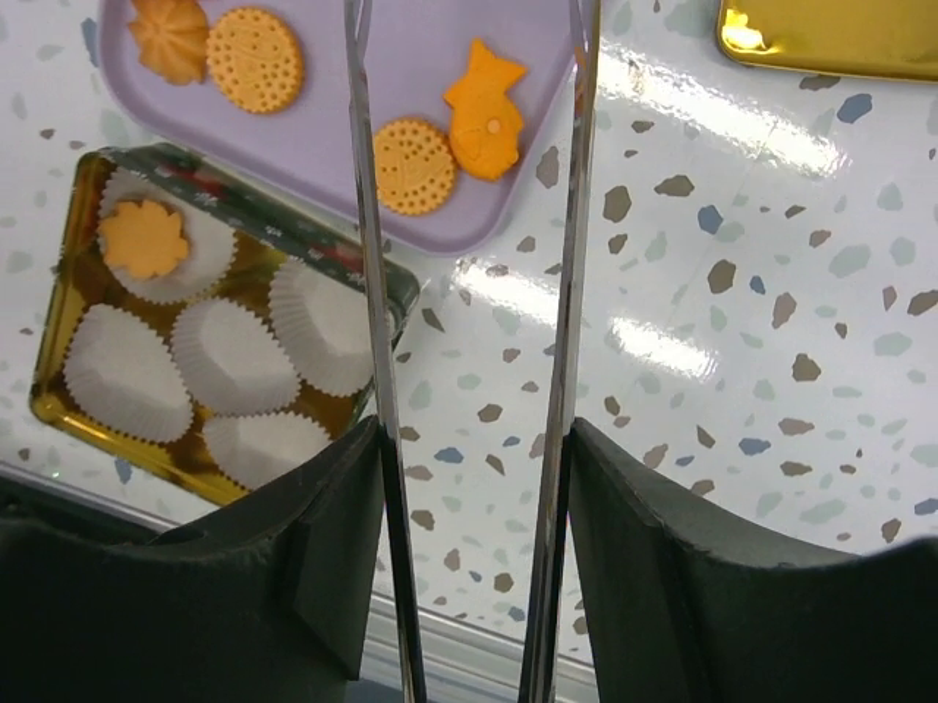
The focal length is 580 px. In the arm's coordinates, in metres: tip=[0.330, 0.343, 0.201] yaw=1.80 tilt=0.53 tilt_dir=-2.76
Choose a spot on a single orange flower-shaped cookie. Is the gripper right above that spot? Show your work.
Single orange flower-shaped cookie: at (142, 236)
Spot straight below the gripper: (509, 277)
Offset right in the picture ≈ -0.198 m
Offset up in the picture ≈ 0.025 m
Picture right, in the arm's axes = (cos(yaw), sin(yaw)) = (cos(1.80), sin(1.80)) = (-0.227, 0.974)
Picture up, in the arm's axes = (-sin(yaw), cos(yaw)) = (-0.974, -0.227)
Move = offset right × picture right + offset up × picture up = -0.198 × (-0.227, 0.974) + 0.025 × (-0.974, -0.227) = (0.021, -0.199) m
Target = tip + move = (0.330, 0.343) + (0.021, -0.199) = (0.351, 0.144) m
Length of the move = √(0.021² + (-0.199)²) = 0.200 m
Lined up (within 0.02 m)? 0.200 ≥ 0.02, so no
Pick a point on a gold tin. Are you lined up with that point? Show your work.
Gold tin: at (81, 189)
Spot straight below the gripper: (509, 277)
Offset right in the picture ≈ -0.208 m
Offset up in the picture ≈ 0.051 m
Picture right, in the arm's axes = (cos(yaw), sin(yaw)) = (cos(1.80), sin(1.80)) = (-0.227, 0.974)
Picture up, in the arm's axes = (-sin(yaw), cos(yaw)) = (-0.974, -0.227)
Move = offset right × picture right + offset up × picture up = -0.208 × (-0.227, 0.974) + 0.051 × (-0.974, -0.227) = (-0.002, -0.214) m
Target = tip + move = (0.330, 0.343) + (-0.002, -0.214) = (0.328, 0.129) m
Length of the move = √((-0.002)² + (-0.214)²) = 0.214 m
Lined up (within 0.02 m)? 0.214 ≥ 0.02, so no
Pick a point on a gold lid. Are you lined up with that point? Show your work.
Gold lid: at (828, 31)
Spot straight below the gripper: (509, 277)
Offset right in the picture ≈ 0.145 m
Offset up in the picture ≈ 0.120 m
Picture right, in the arm's axes = (cos(yaw), sin(yaw)) = (cos(1.80), sin(1.80)) = (-0.227, 0.974)
Picture up, in the arm's axes = (-sin(yaw), cos(yaw)) = (-0.974, -0.227)
Move = offset right × picture right + offset up × picture up = 0.145 × (-0.227, 0.974) + 0.120 × (-0.974, -0.227) = (-0.150, 0.114) m
Target = tip + move = (0.330, 0.343) + (-0.150, 0.114) = (0.180, 0.457) m
Length of the move = √((-0.150)² + 0.114²) = 0.188 m
Lined up (within 0.02 m)? 0.188 ≥ 0.02, so no
